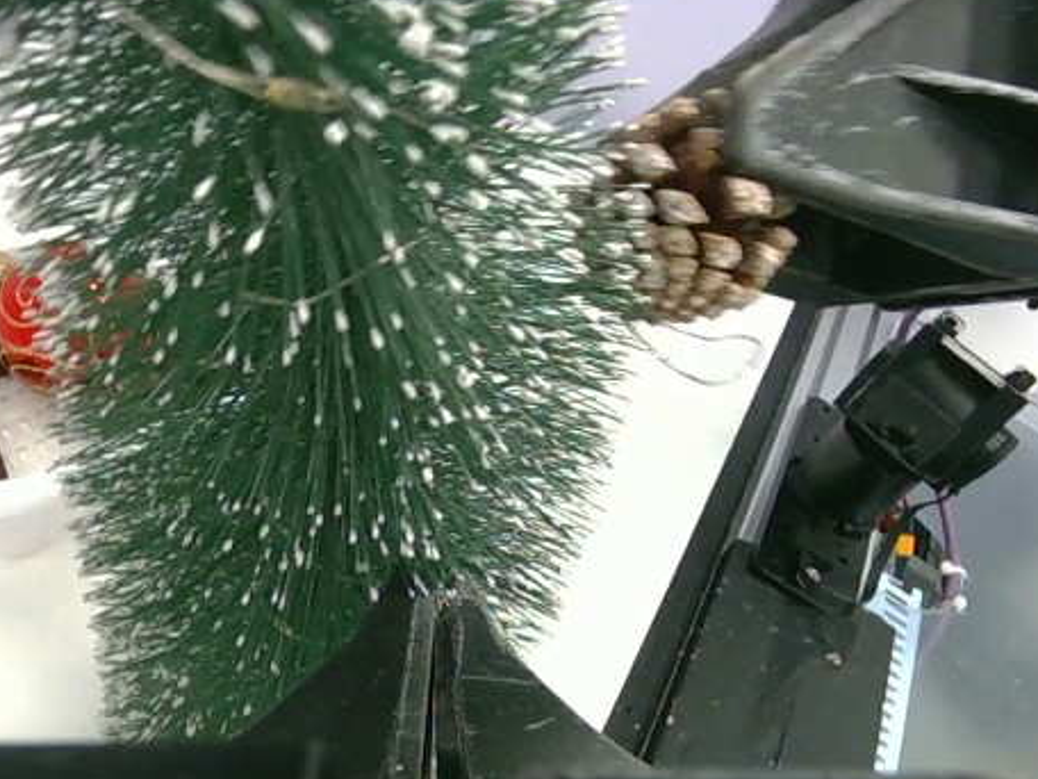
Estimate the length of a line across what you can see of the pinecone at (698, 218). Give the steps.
True span ≈ 3.5 cm
Endpoints: (652, 112), (737, 306)
Span in the image = sqrt((737 - 652)^2 + (306 - 112)^2) = 212 px
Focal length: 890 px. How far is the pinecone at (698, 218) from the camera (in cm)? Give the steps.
Depth = focal length * true span / span in the image = 890 * 3.5 / 212 = 14.7 cm
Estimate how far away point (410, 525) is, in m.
0.14
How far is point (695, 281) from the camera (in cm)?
15.1
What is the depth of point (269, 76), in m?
0.10
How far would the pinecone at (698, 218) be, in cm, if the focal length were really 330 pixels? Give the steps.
Depth = focal length * true span / span in the image = 330 * 3.5 / 212 = 5.4 cm
